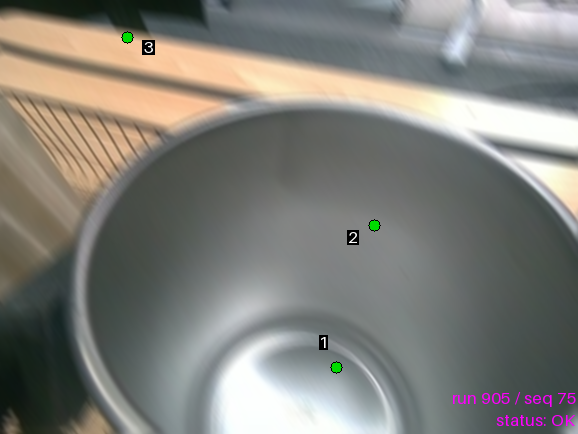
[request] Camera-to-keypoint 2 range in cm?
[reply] 11.3
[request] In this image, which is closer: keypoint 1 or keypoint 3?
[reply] keypoint 1
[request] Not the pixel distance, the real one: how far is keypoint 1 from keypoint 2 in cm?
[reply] 4.8
